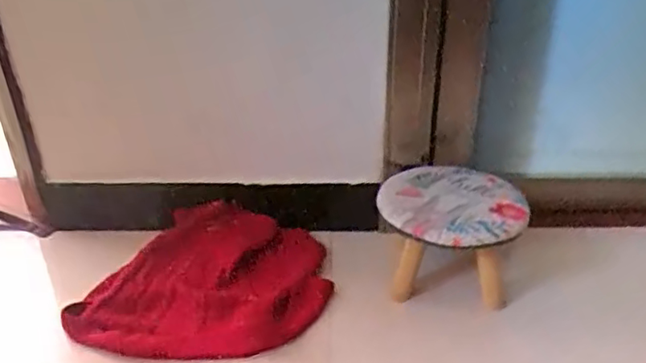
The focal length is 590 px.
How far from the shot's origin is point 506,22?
1.085 meters

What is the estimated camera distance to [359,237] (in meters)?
1.224

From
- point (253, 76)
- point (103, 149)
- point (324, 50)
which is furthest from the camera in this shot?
point (103, 149)

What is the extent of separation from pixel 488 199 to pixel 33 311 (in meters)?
1.166

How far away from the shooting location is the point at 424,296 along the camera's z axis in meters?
1.071

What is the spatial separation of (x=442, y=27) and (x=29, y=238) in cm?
100.2

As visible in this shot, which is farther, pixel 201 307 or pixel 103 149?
pixel 103 149

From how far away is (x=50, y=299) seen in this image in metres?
1.444

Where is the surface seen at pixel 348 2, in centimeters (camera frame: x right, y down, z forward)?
(2.6, -18.4, 60.0)

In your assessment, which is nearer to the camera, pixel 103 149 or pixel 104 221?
pixel 103 149

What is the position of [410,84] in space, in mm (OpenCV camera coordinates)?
(156, -172, 1041)

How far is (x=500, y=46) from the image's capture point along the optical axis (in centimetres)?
111.6

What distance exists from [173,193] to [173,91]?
39.2cm

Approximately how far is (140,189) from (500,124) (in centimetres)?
77.3

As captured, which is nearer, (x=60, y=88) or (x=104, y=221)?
(x=60, y=88)

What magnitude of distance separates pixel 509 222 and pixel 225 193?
553 mm

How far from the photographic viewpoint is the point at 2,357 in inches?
63.44

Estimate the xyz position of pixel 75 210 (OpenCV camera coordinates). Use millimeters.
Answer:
(-560, 65, 1328)

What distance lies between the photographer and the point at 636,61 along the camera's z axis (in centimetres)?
117.6

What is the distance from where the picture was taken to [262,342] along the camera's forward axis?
948 millimetres

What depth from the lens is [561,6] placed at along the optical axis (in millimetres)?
1114

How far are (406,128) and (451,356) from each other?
435 mm

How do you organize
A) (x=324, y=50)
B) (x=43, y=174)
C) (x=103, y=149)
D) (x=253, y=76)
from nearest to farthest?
(x=324, y=50) → (x=253, y=76) → (x=103, y=149) → (x=43, y=174)
